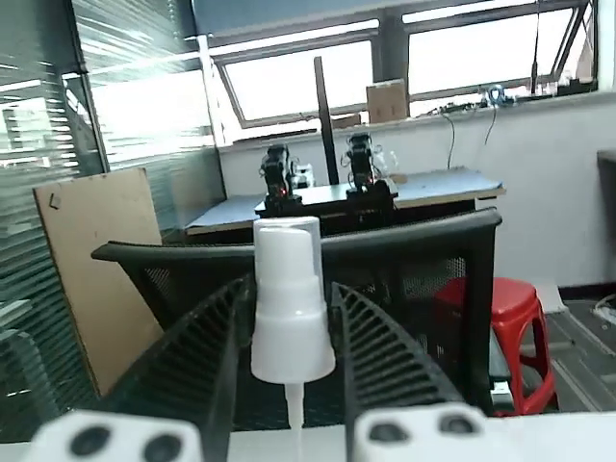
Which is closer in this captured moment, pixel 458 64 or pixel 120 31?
pixel 120 31

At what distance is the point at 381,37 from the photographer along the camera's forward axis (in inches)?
84.02

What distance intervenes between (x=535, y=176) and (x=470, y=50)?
672 millimetres

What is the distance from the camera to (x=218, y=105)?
2187 millimetres

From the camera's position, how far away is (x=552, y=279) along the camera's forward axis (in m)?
2.100

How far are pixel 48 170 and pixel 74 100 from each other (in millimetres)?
217

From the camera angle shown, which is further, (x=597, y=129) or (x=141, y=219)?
(x=597, y=129)

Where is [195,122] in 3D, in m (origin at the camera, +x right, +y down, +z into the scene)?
(-0.444, -0.428, 1.824)

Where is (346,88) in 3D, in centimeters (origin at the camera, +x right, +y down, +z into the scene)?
(22.1, -69.8, 222.1)

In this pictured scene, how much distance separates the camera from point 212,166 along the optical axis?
1936 mm

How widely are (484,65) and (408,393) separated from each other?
2.322m

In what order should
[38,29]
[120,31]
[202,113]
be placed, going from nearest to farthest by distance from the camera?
[38,29] < [120,31] < [202,113]

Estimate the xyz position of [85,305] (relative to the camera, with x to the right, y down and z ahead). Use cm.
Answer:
(-46.3, 17.1, 93.6)

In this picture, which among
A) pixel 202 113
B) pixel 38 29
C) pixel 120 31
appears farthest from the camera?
pixel 202 113

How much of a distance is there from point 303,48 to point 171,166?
1.059 meters

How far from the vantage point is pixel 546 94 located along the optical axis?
2035mm

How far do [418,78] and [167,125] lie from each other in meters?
1.267

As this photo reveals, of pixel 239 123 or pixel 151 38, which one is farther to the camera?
pixel 239 123

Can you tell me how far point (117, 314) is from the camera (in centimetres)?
101.5

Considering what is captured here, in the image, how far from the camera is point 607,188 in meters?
1.974

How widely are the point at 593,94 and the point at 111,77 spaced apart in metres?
1.927

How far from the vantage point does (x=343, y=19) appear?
6.991 ft

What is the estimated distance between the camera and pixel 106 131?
1.169 meters
